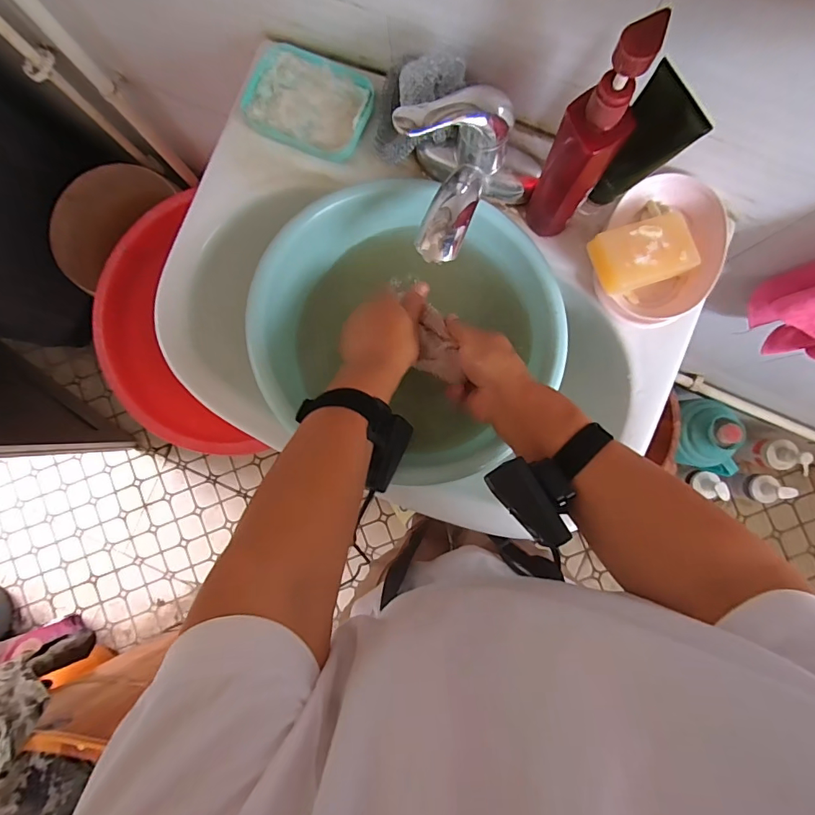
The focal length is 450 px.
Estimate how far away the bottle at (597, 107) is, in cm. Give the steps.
Edge pixels: (670, 14), (527, 225)
Real size ≈ 21.3 cm
Size in the image = √((670 - 527)² + (225 - 14)²) = 255 px
Distance = focal length · real size / size in the image = 450 · 21.3 / 255 = 37.6 cm
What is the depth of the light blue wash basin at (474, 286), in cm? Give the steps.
Edge pixels: (246, 332), (568, 332)
Real size ≈ 35.1 cm
Size in the image = 568 - 246 = 322 px
Distance = focal length · real size / size in the image = 450 · 35.1 / 322 = 49.1 cm
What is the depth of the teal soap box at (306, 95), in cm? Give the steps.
Edge pixels: (247, 79), (366, 127)
Real size ≈ 14.0 cm
Size in the image = √((366 - 247)² + (127 - 79)²) = 128 px
Distance = focal length · real size / size in the image = 450 · 14.0 / 128 = 49.2 cm
